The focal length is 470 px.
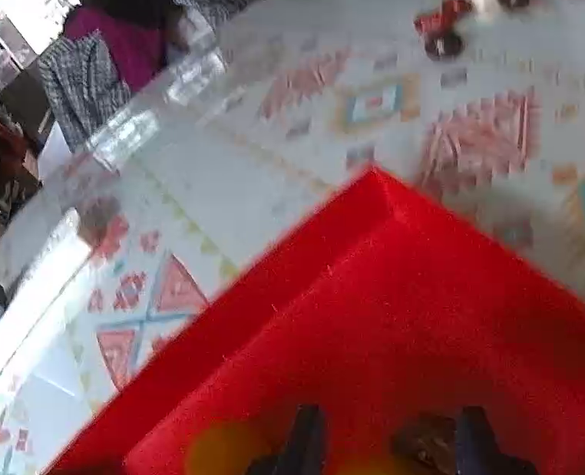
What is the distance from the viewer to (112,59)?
0.87 meters

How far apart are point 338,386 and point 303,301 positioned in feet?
0.16

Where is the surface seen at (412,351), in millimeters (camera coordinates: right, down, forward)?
(47, 45, 177)

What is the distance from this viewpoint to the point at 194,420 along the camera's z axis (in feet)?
0.69

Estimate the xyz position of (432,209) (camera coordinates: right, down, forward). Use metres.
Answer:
(0.054, -0.012, 0.179)

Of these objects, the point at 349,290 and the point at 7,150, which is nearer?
the point at 349,290

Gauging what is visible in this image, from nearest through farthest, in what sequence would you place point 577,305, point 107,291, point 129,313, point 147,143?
point 577,305 → point 129,313 → point 107,291 → point 147,143

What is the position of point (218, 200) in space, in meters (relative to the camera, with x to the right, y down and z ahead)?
(-0.051, -0.026, 0.322)

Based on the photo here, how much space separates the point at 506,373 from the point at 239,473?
0.341ft

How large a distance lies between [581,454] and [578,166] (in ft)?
0.46

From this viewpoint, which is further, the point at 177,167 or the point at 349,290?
the point at 177,167

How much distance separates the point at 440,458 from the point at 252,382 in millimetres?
101

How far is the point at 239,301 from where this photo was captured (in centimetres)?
21.1

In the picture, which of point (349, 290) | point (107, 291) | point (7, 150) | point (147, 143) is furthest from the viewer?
point (7, 150)

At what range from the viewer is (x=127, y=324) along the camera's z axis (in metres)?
0.29

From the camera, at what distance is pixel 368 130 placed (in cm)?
29.1

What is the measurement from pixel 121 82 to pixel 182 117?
550 millimetres

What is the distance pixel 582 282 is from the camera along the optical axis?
0.16m

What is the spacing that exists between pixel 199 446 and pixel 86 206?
1.148ft

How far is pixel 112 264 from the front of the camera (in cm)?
34.6

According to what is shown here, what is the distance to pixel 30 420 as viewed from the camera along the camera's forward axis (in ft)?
0.95

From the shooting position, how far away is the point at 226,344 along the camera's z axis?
217 mm

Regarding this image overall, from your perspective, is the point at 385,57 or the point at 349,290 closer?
the point at 349,290
